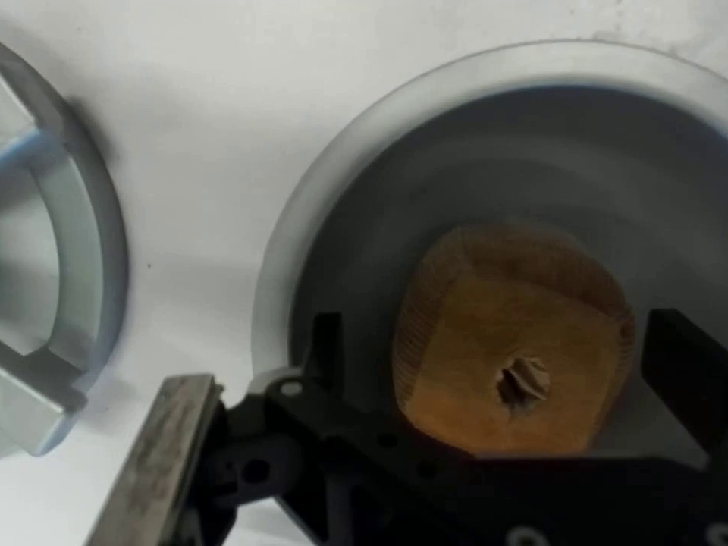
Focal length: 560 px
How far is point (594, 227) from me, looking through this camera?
Measured from the camera, point (594, 227) is 15.5 centimeters away.
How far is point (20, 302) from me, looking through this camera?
Measured from the camera, point (20, 302) is 17.3 centimeters away.
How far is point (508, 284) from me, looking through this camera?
Measured from the camera, point (508, 284) is 13.8 centimeters away.
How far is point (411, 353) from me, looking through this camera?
Measured from the camera, point (411, 353) is 14.9 centimeters away.
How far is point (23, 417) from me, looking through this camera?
Measured from the camera, point (23, 417) is 15.2 centimeters away.
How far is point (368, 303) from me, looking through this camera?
Measured from the camera, point (368, 303) is 16.6 centimeters away.
